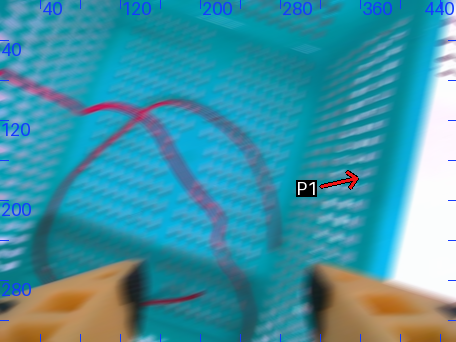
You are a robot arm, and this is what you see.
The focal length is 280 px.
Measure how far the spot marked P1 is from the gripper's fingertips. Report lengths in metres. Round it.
about 0.12 metres

